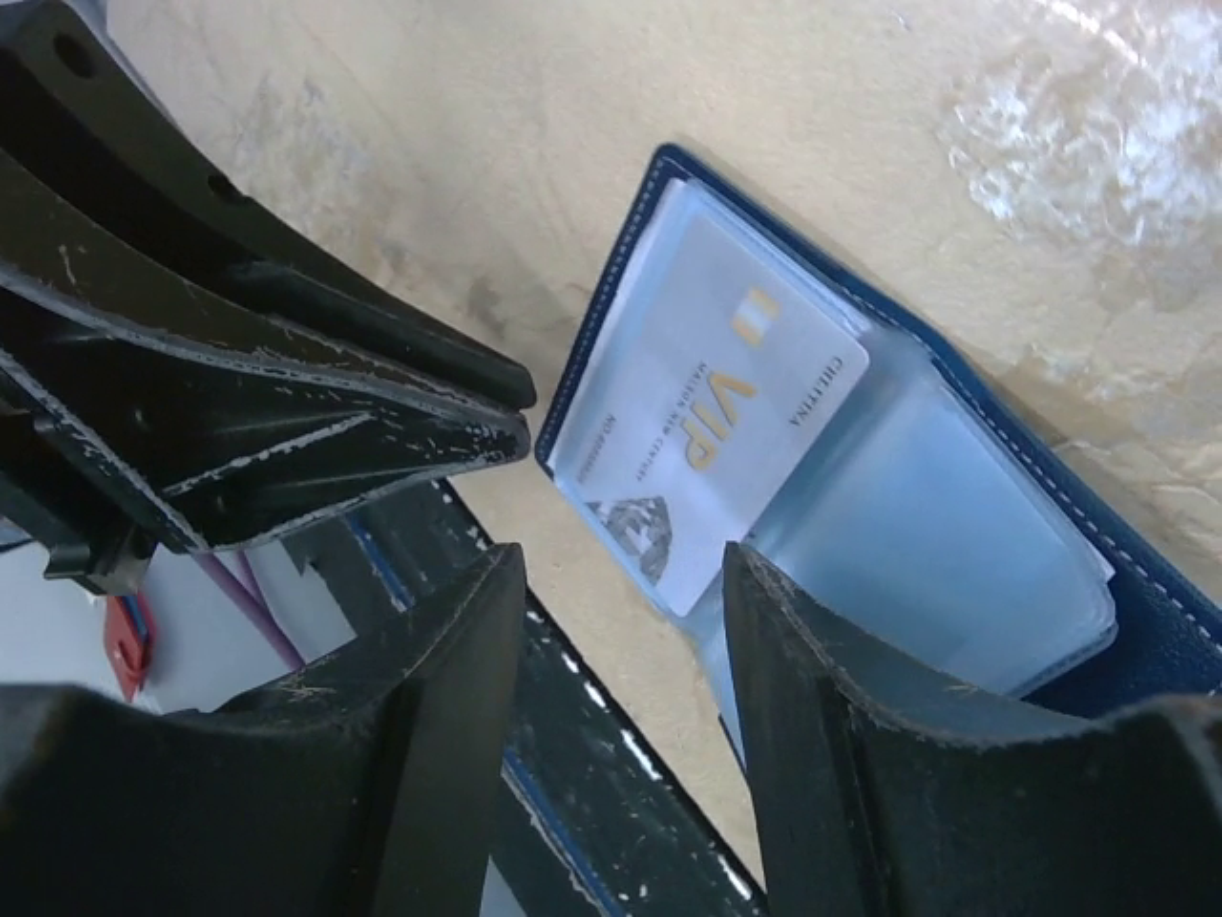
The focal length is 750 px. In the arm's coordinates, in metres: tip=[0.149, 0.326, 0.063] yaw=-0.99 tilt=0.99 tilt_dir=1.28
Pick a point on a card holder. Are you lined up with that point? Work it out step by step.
Card holder: pixel (1165, 650)
Going straight down, the gripper lands at: (732, 526)
Offset right in the image ~ 0.087 m
Offset up in the image ~ -0.001 m
Image right, in the arm's axes = (cos(yaw), sin(yaw)) = (cos(-0.99), sin(-0.99)) = (0.549, -0.836)
Image up, in the arm's axes = (-sin(yaw), cos(yaw)) = (0.836, 0.549)
Move = offset right * image right + offset up * image up = 0.087 * (0.549, -0.836) + (-0.001) * (0.836, 0.549) = (0.047, -0.073) m
New position = tip + move = (0.149, 0.326) + (0.047, -0.073) = (0.196, 0.253) m
Distance to move = sqrt(0.047**2 + (-0.073)**2) = 0.087 m
Lined up (within 0.02 m)? 0.087 >= 0.02, so no
